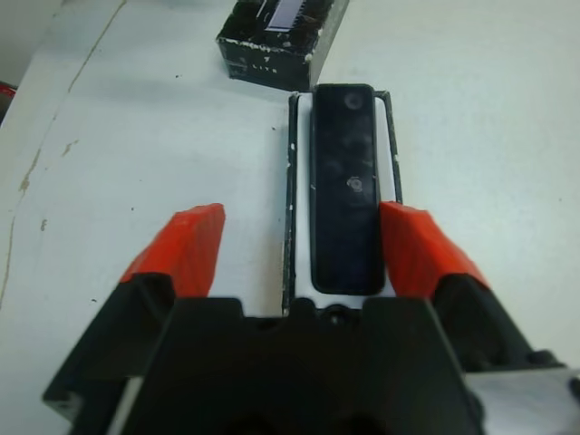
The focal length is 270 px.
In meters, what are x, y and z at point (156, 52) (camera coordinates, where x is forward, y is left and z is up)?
(0.177, 0.094, 0.121)

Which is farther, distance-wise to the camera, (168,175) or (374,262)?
(168,175)

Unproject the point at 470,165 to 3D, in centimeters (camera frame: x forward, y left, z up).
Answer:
(14.1, -9.0, 3.6)

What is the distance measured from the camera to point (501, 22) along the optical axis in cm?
16.8

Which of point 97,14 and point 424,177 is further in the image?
point 97,14

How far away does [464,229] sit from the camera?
0.13 m

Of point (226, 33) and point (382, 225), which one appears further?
point (226, 33)

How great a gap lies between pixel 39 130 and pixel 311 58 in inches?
6.81

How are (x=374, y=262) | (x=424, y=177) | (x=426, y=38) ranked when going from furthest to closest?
(x=426, y=38) → (x=424, y=177) → (x=374, y=262)

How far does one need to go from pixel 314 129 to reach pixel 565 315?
14.1 centimetres

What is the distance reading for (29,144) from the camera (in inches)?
6.41

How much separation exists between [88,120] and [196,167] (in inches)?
3.17

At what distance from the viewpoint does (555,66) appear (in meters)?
0.16

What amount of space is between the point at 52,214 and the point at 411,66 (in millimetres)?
223

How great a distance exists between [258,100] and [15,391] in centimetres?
19.5

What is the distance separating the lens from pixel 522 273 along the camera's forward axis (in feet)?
0.41

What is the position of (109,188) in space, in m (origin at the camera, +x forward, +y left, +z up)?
(0.150, 0.106, 0.026)

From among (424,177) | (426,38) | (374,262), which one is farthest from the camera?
(426,38)

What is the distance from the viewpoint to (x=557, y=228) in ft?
0.42

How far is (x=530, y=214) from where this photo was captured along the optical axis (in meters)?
0.13

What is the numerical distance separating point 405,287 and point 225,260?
0.08 m

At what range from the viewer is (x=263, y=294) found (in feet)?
0.42

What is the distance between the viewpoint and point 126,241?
0.460ft
